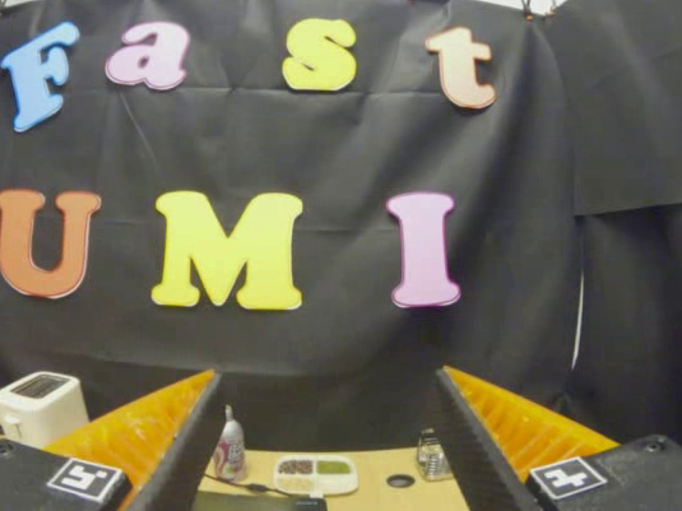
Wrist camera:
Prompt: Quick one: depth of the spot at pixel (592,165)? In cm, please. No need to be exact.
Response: 89 cm

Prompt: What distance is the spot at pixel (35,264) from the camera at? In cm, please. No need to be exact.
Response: 83 cm

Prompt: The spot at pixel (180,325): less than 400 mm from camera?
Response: nope

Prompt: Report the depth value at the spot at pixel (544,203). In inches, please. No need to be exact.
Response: 38 in

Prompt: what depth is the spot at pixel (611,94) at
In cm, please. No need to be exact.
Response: 78 cm

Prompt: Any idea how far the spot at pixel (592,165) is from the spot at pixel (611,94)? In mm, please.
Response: 214 mm

